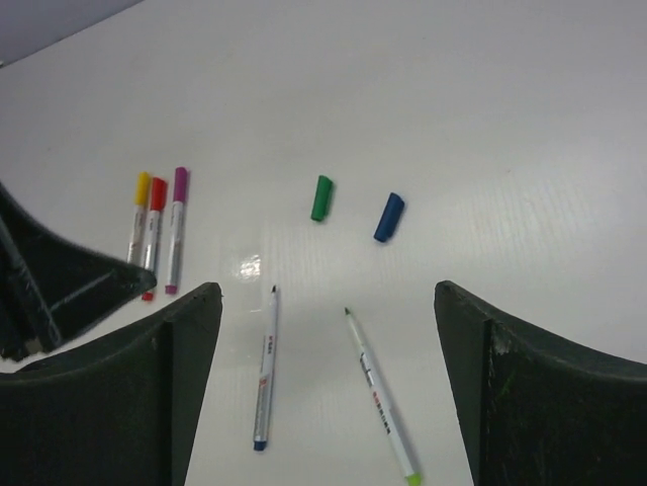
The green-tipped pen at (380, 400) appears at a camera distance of 29.1 cm.
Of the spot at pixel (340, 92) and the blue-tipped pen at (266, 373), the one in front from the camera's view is the blue-tipped pen at (266, 373).
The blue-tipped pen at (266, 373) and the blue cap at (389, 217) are 16.7 cm apart.
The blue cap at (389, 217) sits 33.1 cm from the camera.
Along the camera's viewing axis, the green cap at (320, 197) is 35.9 cm out.
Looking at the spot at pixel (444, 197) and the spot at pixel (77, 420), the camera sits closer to the spot at pixel (77, 420).
